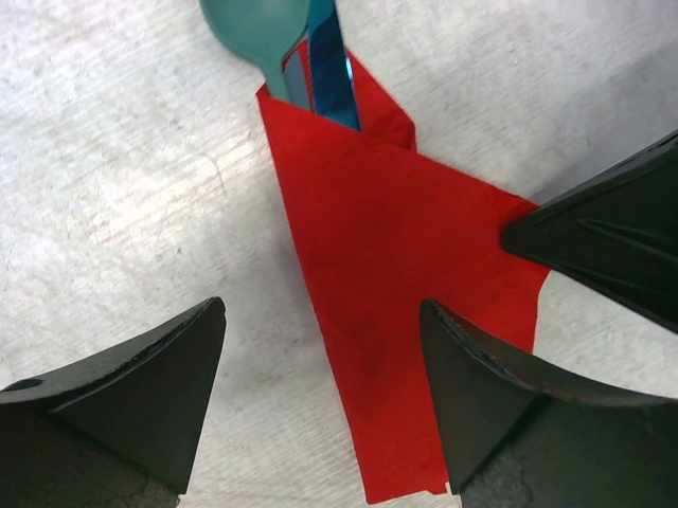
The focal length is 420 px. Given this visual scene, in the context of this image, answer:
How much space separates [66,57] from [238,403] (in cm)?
16.4

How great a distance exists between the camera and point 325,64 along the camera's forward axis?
17.1cm

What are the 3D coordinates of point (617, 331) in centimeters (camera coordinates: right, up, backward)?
(14.7, -3.8, -21.6)

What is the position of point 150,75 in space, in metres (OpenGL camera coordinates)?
(-0.075, 0.074, -0.166)

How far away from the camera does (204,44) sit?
167mm

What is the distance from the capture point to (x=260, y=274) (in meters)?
0.19

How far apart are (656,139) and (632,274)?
0.300ft

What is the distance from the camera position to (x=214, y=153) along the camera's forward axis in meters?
0.17

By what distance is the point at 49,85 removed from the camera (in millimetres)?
163

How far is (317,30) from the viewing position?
0.552ft

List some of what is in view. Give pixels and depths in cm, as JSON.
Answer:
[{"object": "paper napkin", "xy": [404, 275], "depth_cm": 18.8}, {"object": "teal spoon", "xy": [255, 26], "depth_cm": 16.2}]

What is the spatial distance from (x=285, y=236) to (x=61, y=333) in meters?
0.11

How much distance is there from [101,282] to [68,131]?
6.3 centimetres

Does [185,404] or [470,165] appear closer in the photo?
[185,404]

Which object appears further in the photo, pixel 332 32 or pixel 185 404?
pixel 332 32

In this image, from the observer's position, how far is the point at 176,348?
0.345 feet

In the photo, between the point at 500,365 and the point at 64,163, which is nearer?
the point at 500,365

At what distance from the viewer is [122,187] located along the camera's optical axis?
0.17 metres
